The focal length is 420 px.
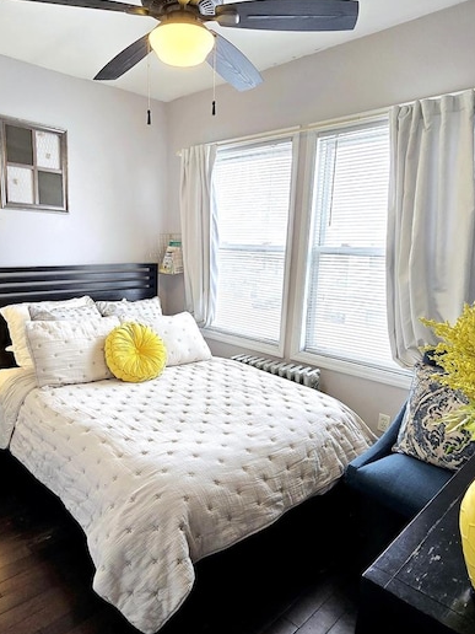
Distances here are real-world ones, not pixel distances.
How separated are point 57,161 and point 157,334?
1532 millimetres

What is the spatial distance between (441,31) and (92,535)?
2.92m

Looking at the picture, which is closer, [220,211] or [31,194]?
[31,194]

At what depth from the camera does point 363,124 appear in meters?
2.67

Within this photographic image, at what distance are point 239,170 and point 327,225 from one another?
913mm

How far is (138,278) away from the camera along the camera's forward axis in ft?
11.9

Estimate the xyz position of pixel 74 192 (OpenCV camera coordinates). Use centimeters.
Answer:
(-128, -96, 322)

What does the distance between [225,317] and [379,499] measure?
2.03 m

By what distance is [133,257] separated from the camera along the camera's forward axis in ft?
12.2

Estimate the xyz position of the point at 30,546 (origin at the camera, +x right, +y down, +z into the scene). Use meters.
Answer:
(-1.03, 1.13, 1.97)

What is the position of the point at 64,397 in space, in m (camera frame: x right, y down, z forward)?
(-0.95, 0.44, 2.21)

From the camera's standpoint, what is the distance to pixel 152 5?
1.59 m

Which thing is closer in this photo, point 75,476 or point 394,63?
point 75,476

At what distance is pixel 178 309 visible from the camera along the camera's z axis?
3.96 m

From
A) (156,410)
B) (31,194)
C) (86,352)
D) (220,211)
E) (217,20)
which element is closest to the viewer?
(217,20)

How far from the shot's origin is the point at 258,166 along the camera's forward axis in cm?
324

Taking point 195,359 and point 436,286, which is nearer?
point 436,286

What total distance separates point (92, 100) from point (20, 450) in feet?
8.64

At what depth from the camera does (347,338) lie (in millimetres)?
2867

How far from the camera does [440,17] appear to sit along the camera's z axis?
236 cm

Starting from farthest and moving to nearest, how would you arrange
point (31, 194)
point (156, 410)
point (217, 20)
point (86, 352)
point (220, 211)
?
point (220, 211), point (31, 194), point (86, 352), point (156, 410), point (217, 20)

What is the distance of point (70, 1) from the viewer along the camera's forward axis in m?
1.52

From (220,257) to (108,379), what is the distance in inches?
58.4
